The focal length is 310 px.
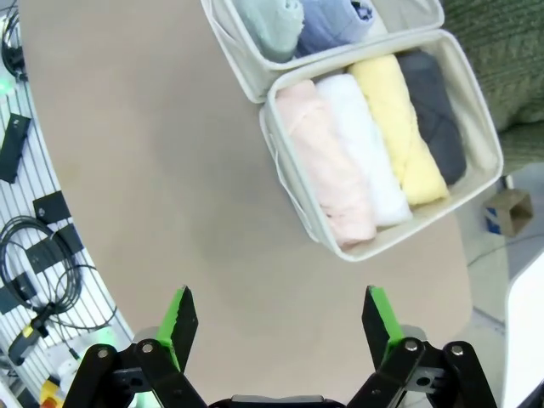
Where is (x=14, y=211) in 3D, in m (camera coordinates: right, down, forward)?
(-0.577, -0.001, 0.517)

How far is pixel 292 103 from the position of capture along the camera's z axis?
1.088 feet

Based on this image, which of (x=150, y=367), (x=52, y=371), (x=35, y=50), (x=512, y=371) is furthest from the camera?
(x=512, y=371)

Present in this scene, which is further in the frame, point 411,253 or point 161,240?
point 411,253

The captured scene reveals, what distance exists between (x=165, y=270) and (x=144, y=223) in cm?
7.6

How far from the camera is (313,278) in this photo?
1.552ft

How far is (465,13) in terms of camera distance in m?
0.358

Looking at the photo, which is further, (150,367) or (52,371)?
(52,371)

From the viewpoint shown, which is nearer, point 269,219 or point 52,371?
point 269,219

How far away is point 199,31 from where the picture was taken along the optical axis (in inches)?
15.91

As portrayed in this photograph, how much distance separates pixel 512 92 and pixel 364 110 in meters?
0.266

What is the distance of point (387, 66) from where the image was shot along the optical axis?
362mm

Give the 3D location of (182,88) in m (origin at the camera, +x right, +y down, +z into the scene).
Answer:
(-0.132, -0.179, 0.412)

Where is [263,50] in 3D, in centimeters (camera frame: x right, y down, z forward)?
(-1.1, -17.7, 30.8)

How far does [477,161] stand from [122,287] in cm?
57.4

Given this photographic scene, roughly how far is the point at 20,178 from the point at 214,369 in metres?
0.569

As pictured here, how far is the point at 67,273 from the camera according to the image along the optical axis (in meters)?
0.542

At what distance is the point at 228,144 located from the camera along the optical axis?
432 millimetres

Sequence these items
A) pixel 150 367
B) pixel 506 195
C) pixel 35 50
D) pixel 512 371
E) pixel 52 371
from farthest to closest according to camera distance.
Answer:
pixel 506 195 > pixel 512 371 > pixel 52 371 > pixel 35 50 > pixel 150 367

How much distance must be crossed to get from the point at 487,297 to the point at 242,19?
7.079 ft

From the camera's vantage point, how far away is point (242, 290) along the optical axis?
1.508ft

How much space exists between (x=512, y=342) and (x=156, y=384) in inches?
36.72

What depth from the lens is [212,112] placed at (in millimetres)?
423
